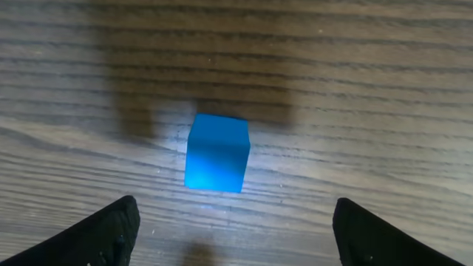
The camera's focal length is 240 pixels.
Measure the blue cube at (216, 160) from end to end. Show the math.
Physical size ≈ 3.5 cm
Edge pixels: (213, 189), (222, 116)
Size in the image = √((222 − 213)² + (189 − 116)²) = 74 px
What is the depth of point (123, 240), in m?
0.08
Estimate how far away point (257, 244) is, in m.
0.16
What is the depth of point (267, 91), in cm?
11.8
